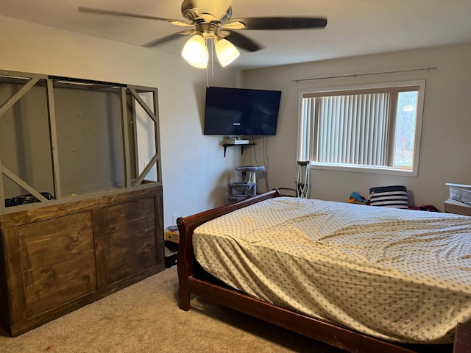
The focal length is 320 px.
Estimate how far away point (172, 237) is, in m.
3.67
